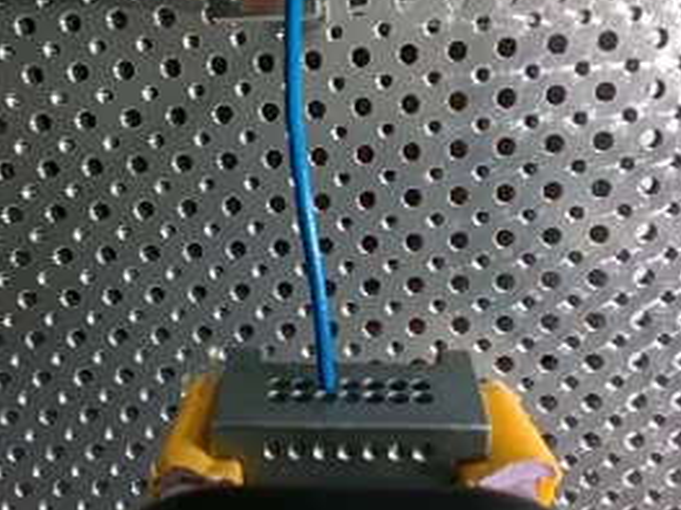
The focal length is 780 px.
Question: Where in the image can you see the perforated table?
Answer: (x=627, y=218)

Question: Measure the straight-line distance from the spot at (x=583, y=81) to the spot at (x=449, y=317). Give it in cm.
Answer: around 11.5 cm

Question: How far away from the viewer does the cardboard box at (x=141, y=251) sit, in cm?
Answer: can't see any cardboard box

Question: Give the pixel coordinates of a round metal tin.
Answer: not in frame

